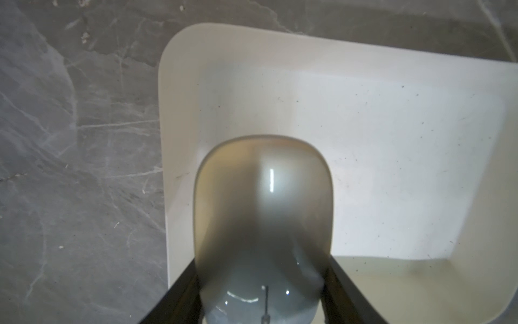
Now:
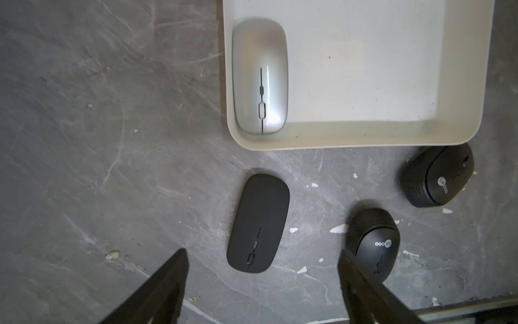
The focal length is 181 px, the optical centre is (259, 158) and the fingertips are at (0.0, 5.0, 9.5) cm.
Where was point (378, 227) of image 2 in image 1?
out of view
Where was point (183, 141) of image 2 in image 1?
[121, 261]
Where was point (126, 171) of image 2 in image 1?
[52, 287]
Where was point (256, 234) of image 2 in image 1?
out of view
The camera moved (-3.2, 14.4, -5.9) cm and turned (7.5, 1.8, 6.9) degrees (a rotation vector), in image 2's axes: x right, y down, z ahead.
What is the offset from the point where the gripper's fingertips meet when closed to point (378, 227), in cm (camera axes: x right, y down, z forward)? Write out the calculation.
Same point in image 1: out of view, so can't triangulate
Estimated depth ~ 22.4 cm
Right of the camera ~ 14.7 cm
Down from the camera ~ 8.0 cm
Offset = (right, down, depth) - fingertips = (14.7, 8.0, 22.4) - (0.0, 5.0, 9.5) = (14.7, 3.0, 12.9) cm
Between the fingers? no
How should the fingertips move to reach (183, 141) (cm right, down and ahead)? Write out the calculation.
Same point in image 1: (121, 261)
Lens distortion: small
With the camera's turn undone = (121, 261) rotated by (-7.5, -1.8, -6.9) degrees = (114, 317)
Disparity in y = 317 - 141 = 176 px
Pixels from centre = 317 - 158 = 159 px
Depth = (focal length * move down - pixels from centre * move ahead) / disparity = (181 * 14.4 - 159 * (-5.9)) / 176 = (2606.4 - (-938.1)) / 176 = 3544.5 / 176 = 20.1 cm
Right of the camera ~ -8.6 cm
Down from the camera ~ -1.7 cm
Offset = (right, down, depth) - fingertips = (-8.6, -1.7, 20.1) - (0.0, 5.0, 9.5) = (-8.6, -6.7, 10.6) cm
Between the fingers? no
